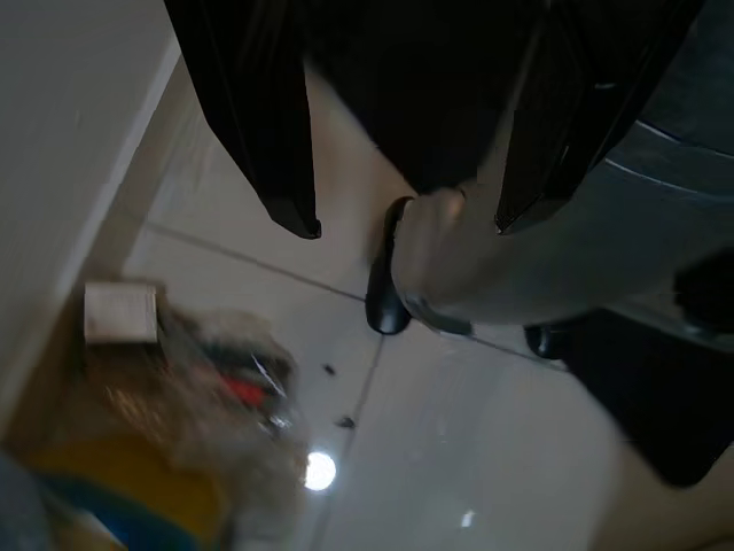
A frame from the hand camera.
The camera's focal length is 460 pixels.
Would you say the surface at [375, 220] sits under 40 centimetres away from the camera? no
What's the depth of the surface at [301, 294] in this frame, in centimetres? 60.7 centimetres
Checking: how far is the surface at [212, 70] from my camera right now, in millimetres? 67 millimetres
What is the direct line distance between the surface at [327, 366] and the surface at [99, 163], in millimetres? 357 millimetres
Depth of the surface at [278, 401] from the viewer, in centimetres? 56.1 centimetres
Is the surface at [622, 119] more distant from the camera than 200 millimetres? no
